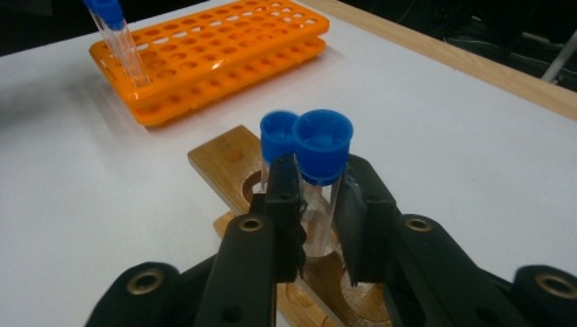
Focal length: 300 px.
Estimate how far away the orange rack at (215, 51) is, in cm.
31.9
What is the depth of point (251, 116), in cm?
30.4
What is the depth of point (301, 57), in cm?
34.8
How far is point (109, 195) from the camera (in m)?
0.24
